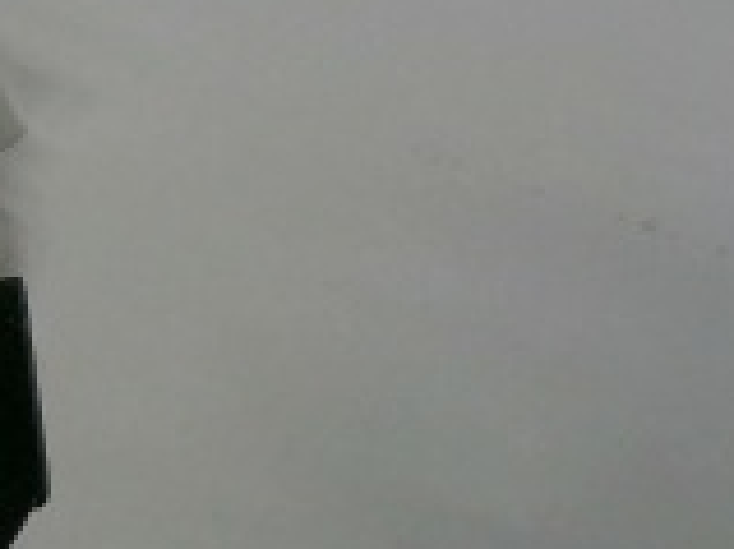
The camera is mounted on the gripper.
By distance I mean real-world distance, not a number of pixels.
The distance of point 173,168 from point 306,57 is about 1.7 inches.
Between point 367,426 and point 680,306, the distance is 2.3 inches.
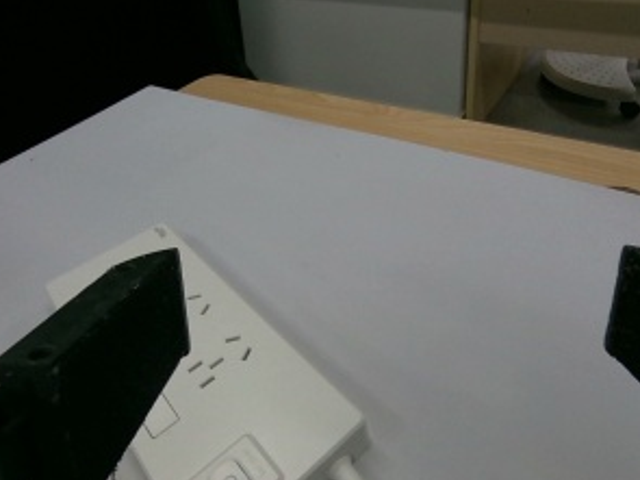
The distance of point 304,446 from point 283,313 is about 4.0 inches.
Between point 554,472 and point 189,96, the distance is 20.7 inches.
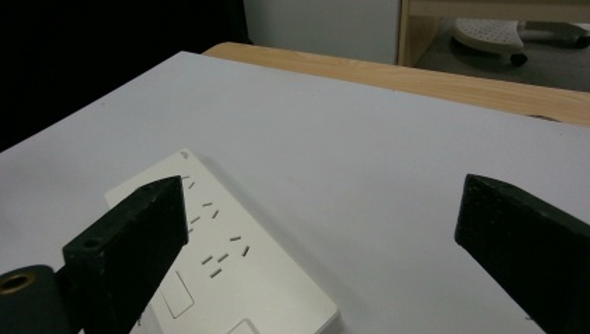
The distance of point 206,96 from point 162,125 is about 2.9 inches.
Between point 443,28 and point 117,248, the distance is 79.4 inches.
